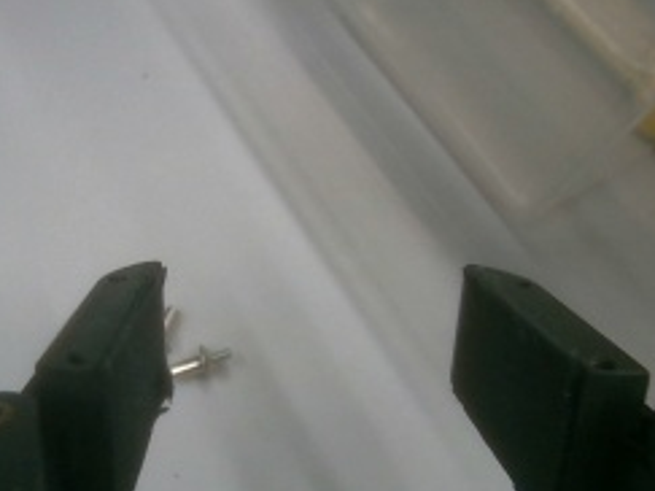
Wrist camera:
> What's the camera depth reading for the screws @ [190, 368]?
160 mm
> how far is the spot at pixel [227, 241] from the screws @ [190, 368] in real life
41 mm
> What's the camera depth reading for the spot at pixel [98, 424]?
65 mm
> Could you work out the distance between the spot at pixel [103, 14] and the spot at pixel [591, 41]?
174 mm
